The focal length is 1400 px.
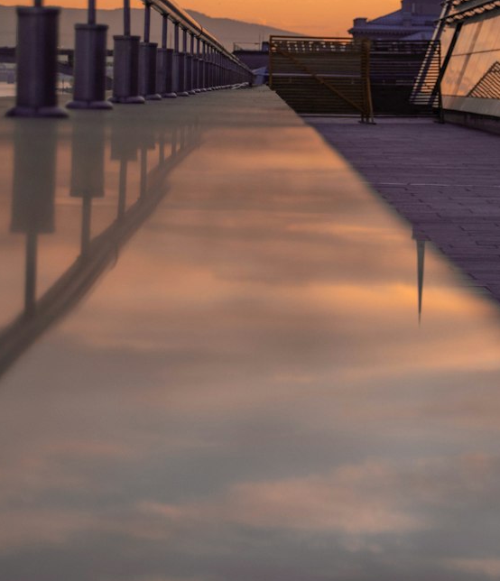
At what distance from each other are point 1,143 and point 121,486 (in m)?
7.87

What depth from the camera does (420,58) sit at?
58948 mm

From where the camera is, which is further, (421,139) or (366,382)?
(421,139)

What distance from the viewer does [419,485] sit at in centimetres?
210

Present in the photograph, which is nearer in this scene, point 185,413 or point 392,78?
point 185,413

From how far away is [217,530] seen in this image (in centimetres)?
182

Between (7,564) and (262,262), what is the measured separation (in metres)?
2.84

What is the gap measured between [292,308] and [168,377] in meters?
0.96

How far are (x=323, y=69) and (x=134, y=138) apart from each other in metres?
38.4

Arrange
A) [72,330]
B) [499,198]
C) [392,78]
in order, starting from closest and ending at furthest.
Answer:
[72,330], [499,198], [392,78]

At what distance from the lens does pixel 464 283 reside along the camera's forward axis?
14.6 feet

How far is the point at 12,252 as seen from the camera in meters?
4.31

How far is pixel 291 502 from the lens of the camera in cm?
197

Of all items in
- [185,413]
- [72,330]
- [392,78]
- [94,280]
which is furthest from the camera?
[392,78]

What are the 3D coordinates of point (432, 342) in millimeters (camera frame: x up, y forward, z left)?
(-123, 3333, -434)

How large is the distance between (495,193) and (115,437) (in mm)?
12118

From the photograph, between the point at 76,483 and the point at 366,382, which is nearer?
the point at 76,483

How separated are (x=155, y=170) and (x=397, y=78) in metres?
51.3

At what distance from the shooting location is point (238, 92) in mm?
46069

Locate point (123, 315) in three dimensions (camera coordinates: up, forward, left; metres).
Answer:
(-0.06, 3.38, 0.31)

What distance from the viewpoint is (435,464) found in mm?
2219

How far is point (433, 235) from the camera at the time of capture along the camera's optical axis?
975 centimetres

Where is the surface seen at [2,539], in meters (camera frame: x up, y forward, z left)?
(-0.30, 1.73, 0.30)
